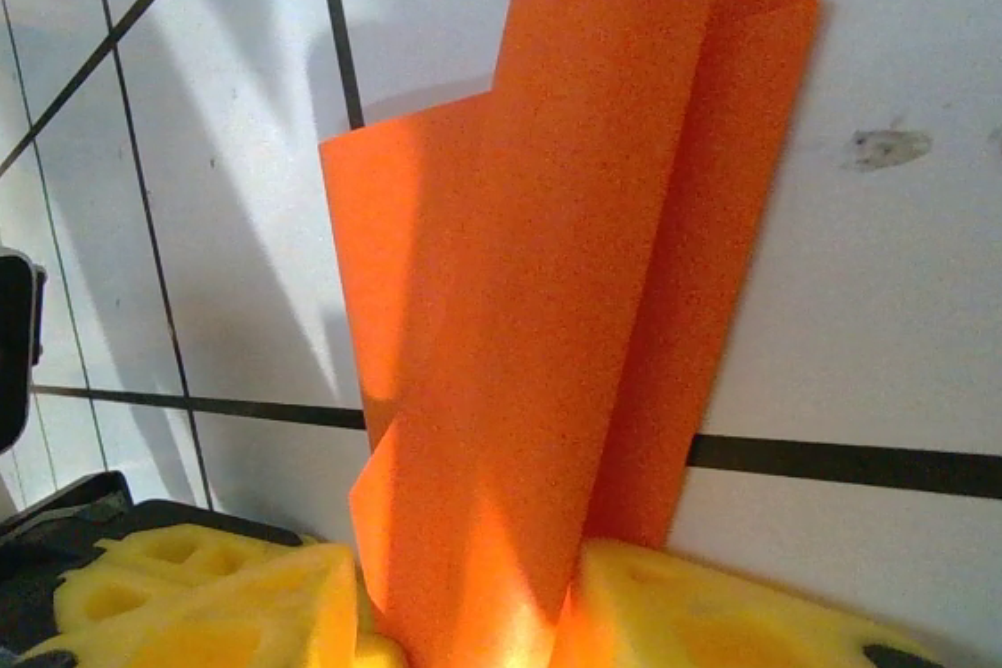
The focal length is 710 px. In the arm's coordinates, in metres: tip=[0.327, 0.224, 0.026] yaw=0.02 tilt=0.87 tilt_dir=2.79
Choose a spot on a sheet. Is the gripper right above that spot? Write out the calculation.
Sheet: at (589, 241)
Where the gripper would land: (462, 578)
Gap right in the picture: about 0.017 m
Gap up in the picture: about 0.045 m
Picture right, in the arm's axes = (cos(yaw), sin(yaw)) = (cos(0.02), sin(0.02)) = (1.000, 0.020)
Picture up, in the arm's axes = (-sin(yaw), cos(yaw)) = (-0.020, 1.000)
Move = gap right * picture right + gap up * picture up = 0.017 * (1.000, 0.020) + 0.045 * (-0.020, 1.000) = (0.016, 0.045) m
New position = tip + move = (0.327, 0.224) + (0.016, 0.045) = (0.343, 0.269) m
Length of the move = sqrt(0.016^2 + 0.045^2) = 0.048 m
Lined up (within 0.02 m)? 0.048 >= 0.02, so no
